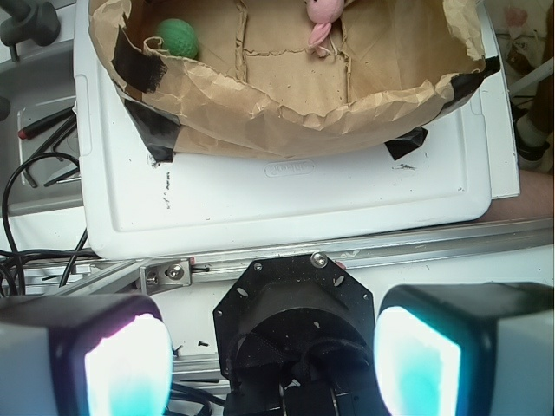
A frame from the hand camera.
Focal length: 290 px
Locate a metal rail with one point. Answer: x=346, y=256
